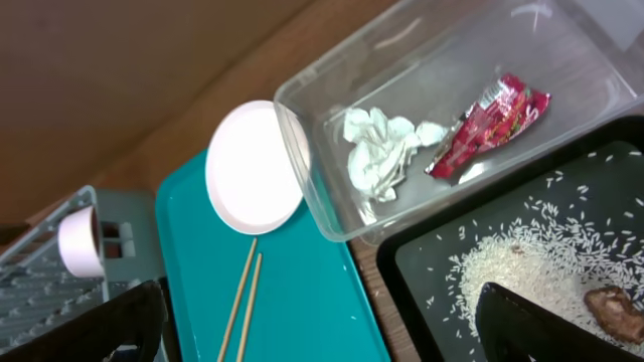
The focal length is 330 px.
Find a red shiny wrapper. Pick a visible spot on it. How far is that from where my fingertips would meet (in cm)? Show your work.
Where the fingertips would meet: pixel (318, 299), depth: about 9.5 cm
Red shiny wrapper: pixel (487, 127), depth: about 33.6 cm
Ahead = object depth - fingertip depth = 33.6 - 9.5 = 24.1 cm
Right of the fingertips: about 17.4 cm
Down from the fingertips: about -8.9 cm
Straight-line distance = sqrt(ahead^2 + right^2 + down^2) = sqrt(24.1^2 + 17.4^2 + (-8.9)^2) = 31.0 cm
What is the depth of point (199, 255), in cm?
51.1
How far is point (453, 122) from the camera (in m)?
0.37
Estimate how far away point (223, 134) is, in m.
0.50
